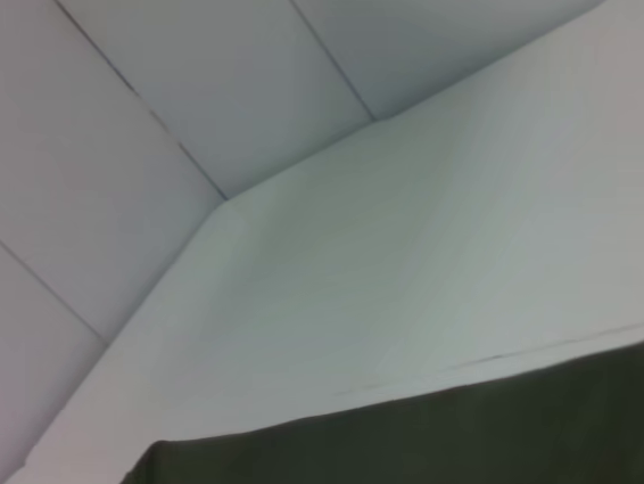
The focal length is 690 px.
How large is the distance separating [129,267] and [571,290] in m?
0.83

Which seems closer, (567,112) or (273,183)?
(567,112)

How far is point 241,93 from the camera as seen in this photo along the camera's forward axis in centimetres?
112.2

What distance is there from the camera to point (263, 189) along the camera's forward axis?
3.904ft

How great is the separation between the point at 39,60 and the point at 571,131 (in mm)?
831

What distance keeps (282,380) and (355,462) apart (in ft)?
0.56

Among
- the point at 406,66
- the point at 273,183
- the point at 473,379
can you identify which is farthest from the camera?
the point at 273,183

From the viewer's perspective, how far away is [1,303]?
97.1 cm

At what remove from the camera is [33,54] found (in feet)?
3.58

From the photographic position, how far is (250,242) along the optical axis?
3.306 feet

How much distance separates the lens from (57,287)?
103.8cm

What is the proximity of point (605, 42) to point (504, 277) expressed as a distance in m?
0.36

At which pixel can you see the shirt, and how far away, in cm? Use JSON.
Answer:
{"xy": [434, 462], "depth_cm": 42.1}

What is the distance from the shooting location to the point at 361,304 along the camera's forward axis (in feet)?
2.11

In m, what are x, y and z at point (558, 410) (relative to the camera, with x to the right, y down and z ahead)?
(0.131, 0.093, 0.383)

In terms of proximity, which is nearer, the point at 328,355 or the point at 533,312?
the point at 533,312

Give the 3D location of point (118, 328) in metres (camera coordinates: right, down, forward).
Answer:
(-0.321, 0.137, 1.096)

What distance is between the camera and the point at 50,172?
107.0 centimetres
